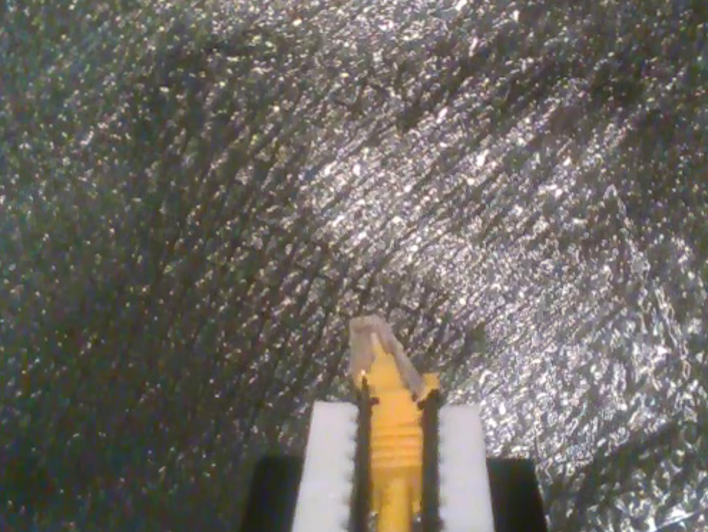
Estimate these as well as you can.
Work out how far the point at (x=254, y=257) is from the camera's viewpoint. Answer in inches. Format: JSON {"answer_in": 11.2}
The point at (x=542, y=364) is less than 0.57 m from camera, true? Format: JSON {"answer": true}
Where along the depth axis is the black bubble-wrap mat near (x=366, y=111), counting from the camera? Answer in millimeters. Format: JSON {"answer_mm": 281}
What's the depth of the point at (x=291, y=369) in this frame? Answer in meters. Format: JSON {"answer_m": 0.289}
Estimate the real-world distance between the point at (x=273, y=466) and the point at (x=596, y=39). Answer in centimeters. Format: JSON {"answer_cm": 16.9}
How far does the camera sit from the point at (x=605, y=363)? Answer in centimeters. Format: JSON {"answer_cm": 28.7}
